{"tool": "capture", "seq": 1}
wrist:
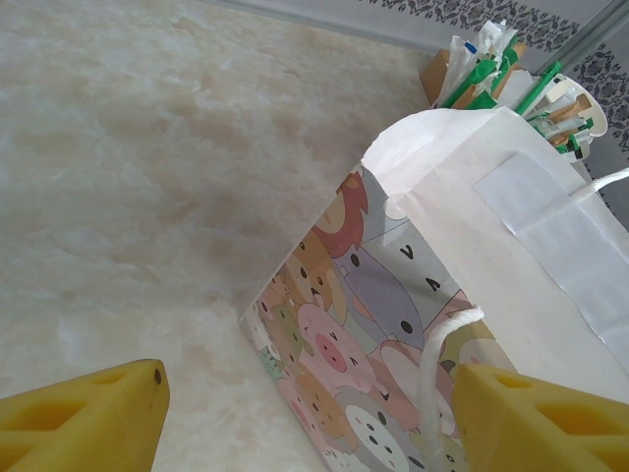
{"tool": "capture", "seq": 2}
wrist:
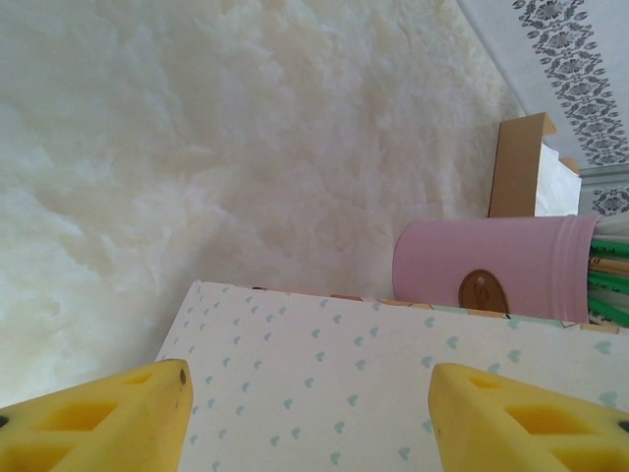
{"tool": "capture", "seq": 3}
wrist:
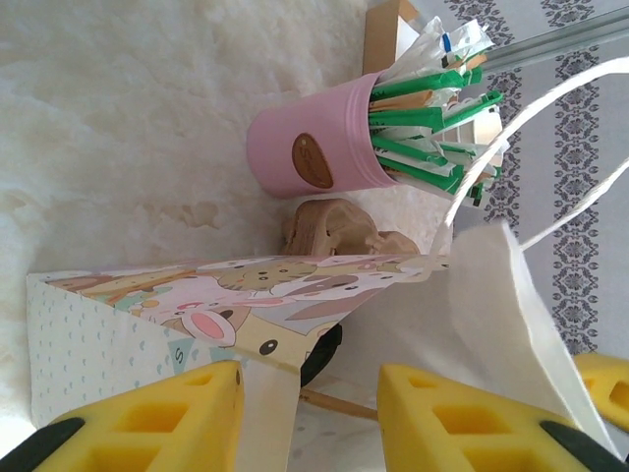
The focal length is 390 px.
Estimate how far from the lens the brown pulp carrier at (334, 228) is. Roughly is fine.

412 mm.

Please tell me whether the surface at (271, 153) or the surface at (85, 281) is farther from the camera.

The surface at (271, 153).

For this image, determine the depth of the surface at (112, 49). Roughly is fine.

316 mm.

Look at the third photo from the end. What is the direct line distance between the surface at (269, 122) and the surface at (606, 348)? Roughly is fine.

416 mm.

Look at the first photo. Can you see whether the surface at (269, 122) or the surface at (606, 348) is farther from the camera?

The surface at (269, 122).

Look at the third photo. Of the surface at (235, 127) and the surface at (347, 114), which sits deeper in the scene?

The surface at (235, 127).

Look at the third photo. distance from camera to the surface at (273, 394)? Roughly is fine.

91 mm.

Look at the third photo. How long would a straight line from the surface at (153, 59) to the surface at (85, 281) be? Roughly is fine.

218 mm.

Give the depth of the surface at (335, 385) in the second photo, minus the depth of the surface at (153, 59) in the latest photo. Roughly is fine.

-207 mm.

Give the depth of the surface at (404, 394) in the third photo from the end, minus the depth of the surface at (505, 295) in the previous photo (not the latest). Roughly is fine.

-104 mm.

